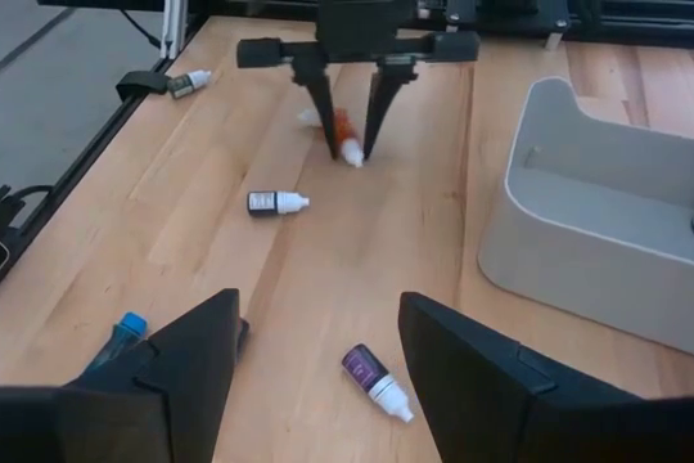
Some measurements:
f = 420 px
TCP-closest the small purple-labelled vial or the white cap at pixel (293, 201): the small purple-labelled vial
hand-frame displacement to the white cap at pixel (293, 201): left by 0.7 cm, down by 3.6 cm, forward by 22.2 cm
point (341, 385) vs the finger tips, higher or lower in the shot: lower
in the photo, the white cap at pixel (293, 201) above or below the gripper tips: above
